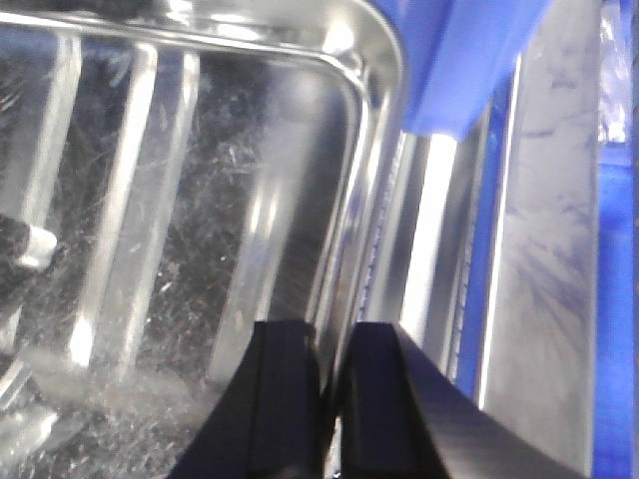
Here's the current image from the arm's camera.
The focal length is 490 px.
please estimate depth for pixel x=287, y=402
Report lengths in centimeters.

Approx. 8 centimeters

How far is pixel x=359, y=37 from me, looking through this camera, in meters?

Approx. 0.17 meters

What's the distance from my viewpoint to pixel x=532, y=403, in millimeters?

Approx. 155 millimeters

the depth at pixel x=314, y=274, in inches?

Approx. 7 inches

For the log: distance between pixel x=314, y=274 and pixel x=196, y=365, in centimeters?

Approx. 5 centimeters

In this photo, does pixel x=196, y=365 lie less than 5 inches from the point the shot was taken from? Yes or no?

No

